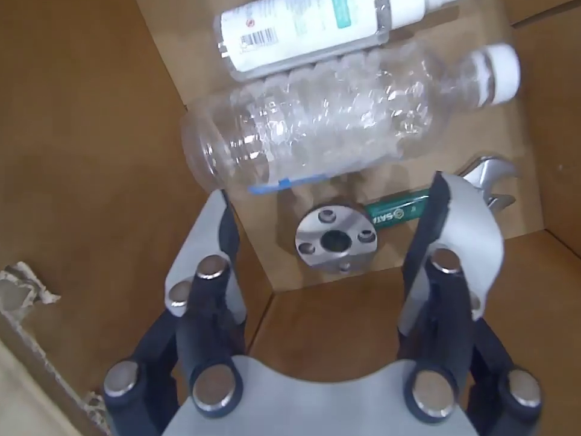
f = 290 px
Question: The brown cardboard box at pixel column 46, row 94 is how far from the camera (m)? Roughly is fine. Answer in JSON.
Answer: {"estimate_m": 0.12}

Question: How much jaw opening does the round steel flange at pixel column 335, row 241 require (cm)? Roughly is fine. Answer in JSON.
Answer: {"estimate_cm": 6}

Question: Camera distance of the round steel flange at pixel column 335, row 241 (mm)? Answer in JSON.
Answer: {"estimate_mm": 199}

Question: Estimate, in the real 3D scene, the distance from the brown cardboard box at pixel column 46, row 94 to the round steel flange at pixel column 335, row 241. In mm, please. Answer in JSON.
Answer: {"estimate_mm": 168}

